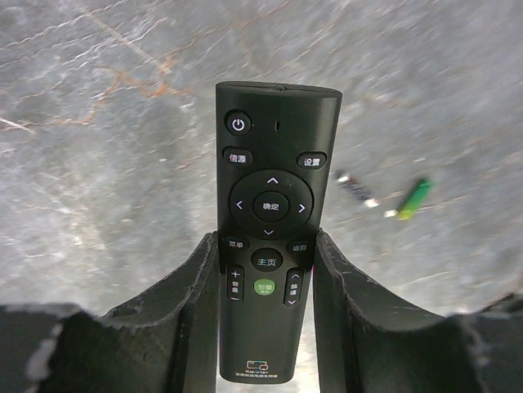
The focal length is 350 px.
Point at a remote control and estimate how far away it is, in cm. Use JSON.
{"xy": [277, 119], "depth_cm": 11.3}
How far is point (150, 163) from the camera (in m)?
0.236
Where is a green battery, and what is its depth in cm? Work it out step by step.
Position in the image: (409, 206)
Edge pixels: (400, 220), (427, 180)
Apparent size = √((427 − 400)² + (220 − 180)²) = 48 px
Real size ≈ 4.4 cm
Depth = focal length × real size ÷ apparent size = 350 × 4.4 ÷ 48 = 32.1 cm
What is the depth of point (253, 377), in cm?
17.8
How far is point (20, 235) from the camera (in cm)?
21.7
